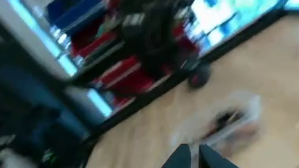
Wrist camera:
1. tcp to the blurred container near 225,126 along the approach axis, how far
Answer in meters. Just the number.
0.268
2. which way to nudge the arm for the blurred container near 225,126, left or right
right
